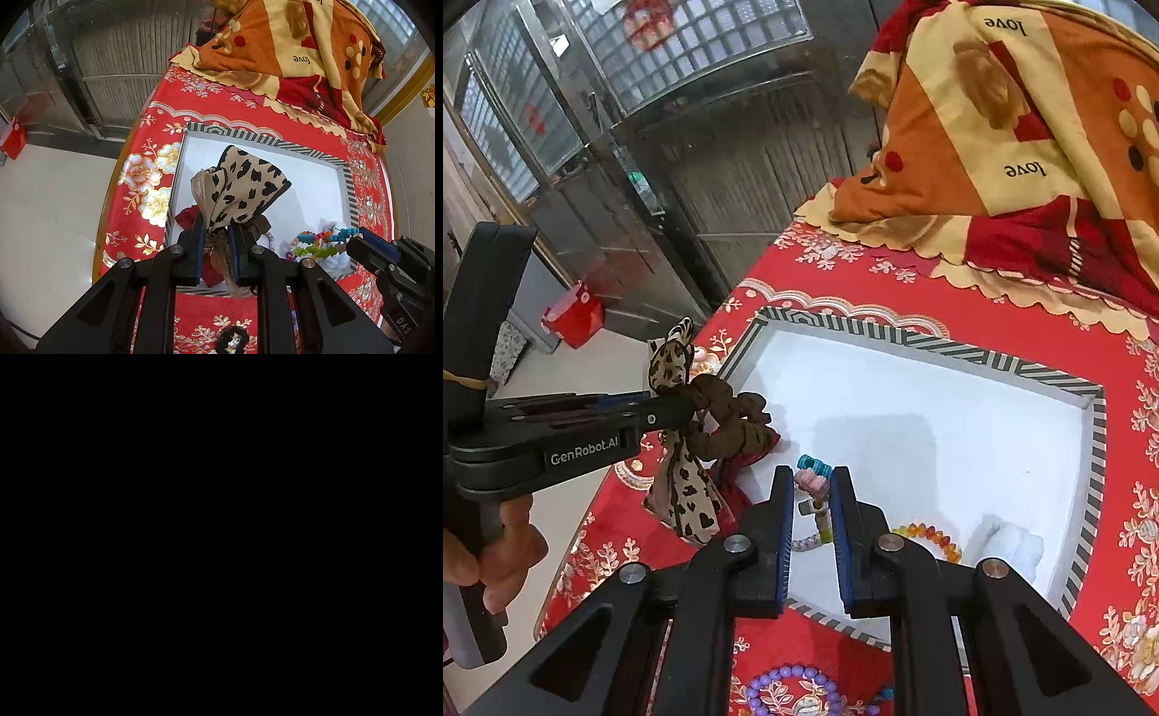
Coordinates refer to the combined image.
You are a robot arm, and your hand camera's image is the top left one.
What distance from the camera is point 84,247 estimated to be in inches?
31.39

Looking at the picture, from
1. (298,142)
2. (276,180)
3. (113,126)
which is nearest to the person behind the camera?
(276,180)

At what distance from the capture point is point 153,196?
223 millimetres

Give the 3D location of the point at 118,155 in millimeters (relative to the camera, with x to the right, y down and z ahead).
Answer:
(-705, -169, 1070)

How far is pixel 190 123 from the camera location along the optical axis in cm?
23.5

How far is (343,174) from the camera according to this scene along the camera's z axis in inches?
10.94

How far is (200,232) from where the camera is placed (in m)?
0.09

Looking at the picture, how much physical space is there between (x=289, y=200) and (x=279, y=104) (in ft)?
0.73

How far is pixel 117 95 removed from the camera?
726 millimetres

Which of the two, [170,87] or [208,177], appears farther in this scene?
[170,87]

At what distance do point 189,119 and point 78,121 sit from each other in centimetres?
105.1

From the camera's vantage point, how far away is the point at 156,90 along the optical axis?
281 millimetres

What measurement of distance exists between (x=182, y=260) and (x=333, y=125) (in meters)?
0.49

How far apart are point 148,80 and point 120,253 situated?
2.473 ft

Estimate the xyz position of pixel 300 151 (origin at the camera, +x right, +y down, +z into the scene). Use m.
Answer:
(0.152, -0.046, 0.271)

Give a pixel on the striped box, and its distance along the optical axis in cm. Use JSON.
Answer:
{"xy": [351, 190], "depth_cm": 25.5}

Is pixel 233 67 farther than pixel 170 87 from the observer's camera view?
Yes

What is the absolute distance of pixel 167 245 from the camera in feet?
0.60
